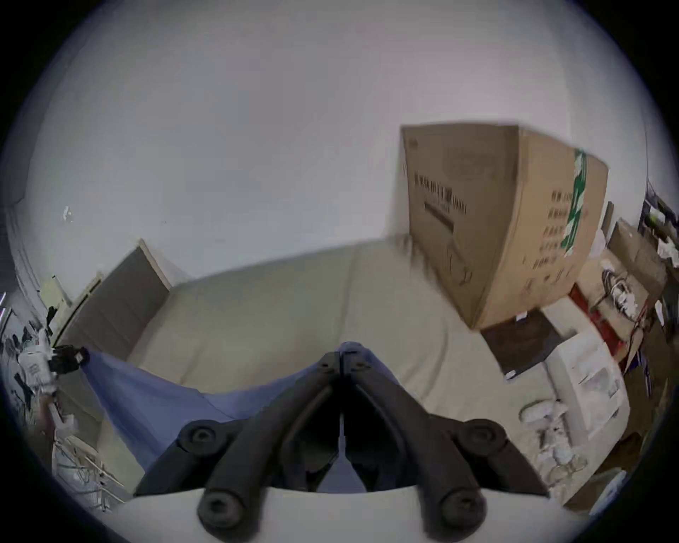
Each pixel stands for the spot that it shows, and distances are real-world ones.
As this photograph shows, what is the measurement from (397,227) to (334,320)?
0.587 metres

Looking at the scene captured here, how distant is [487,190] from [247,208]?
0.901 metres

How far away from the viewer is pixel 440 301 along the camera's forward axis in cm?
59.7

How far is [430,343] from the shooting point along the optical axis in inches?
19.08

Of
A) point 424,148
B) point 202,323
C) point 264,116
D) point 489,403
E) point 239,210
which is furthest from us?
point 239,210

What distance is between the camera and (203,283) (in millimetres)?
1020

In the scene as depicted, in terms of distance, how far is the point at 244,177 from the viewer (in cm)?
75.4

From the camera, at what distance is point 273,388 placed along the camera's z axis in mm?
457

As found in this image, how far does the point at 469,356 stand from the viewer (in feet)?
1.383

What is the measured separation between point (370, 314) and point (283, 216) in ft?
1.921

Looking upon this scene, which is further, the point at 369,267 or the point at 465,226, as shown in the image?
the point at 369,267

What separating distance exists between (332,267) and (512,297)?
0.697 metres

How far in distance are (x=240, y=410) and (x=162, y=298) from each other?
42.63 inches

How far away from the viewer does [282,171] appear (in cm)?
76.4

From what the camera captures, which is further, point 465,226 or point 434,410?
point 465,226

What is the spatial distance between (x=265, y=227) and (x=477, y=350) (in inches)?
37.77

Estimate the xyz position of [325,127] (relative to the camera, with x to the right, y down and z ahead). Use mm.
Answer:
(-56, -582, 672)

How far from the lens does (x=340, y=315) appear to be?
2.087ft

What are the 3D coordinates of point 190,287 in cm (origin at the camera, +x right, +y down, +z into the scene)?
(-92.8, 9.7, 102.2)

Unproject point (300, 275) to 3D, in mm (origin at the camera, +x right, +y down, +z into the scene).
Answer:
(-176, 15, 882)

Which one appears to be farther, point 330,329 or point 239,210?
point 239,210

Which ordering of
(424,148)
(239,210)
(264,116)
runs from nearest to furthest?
(424,148)
(264,116)
(239,210)

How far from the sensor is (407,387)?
1.324 feet
